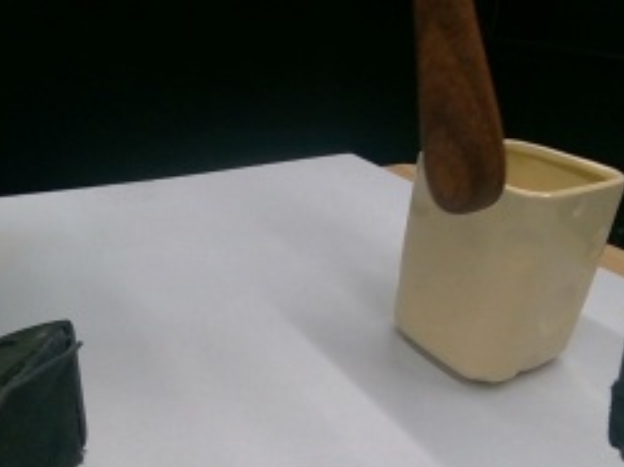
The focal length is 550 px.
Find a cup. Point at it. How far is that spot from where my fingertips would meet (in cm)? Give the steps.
Where the fingertips would meet: pixel (343, 334), depth ~ 11.2 cm
Cup: pixel (498, 263), depth ~ 25.3 cm
Ahead = object depth - fingertip depth = 25.3 - 11.2 = 14.1 cm
Right of the fingertips ~ 8.3 cm
Down from the fingertips ~ -2.4 cm
Distance = sqrt(ahead**2 + right**2 + down**2) = sqrt(14.1**2 + 8.3**2 + (-2.4)**2) = 16.5 cm
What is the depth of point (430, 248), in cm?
28.4
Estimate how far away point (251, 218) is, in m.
0.48
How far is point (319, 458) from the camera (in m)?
0.25
